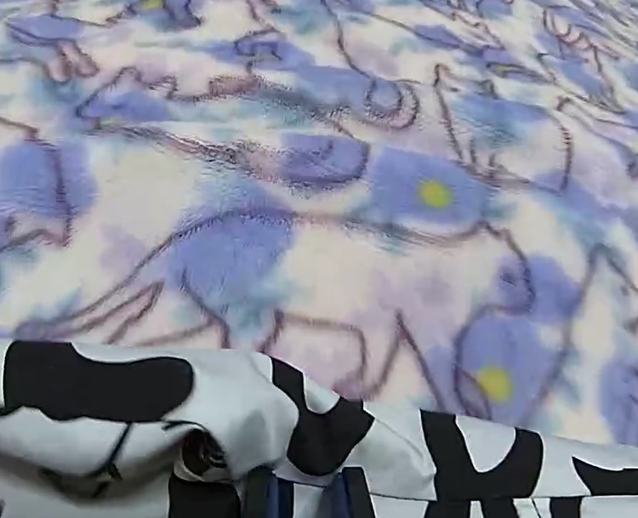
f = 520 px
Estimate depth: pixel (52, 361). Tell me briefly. Maybe 4.6 inches.
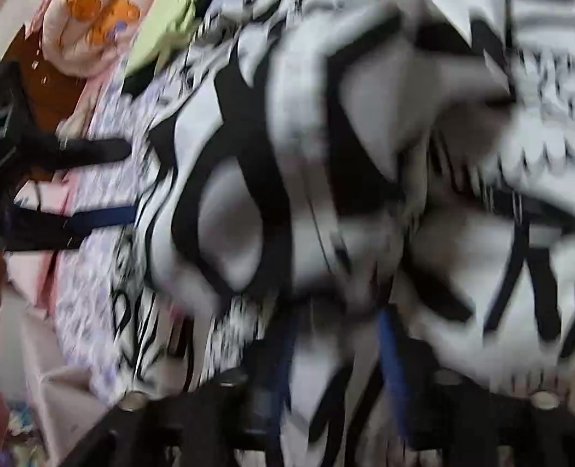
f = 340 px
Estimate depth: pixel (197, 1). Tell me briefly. Maybe 17.8 inches.
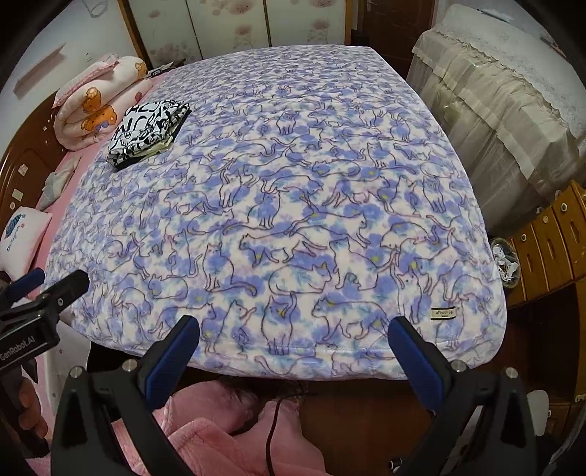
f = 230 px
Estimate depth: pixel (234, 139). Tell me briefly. Maybe 23.2 inches.
